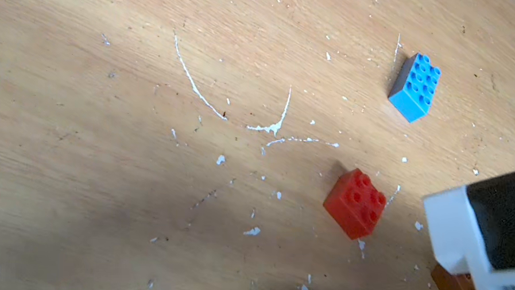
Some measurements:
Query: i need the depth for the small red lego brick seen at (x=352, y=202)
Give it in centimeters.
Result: 26.2 centimeters
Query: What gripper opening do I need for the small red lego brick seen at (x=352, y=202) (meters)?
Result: 0.036 meters
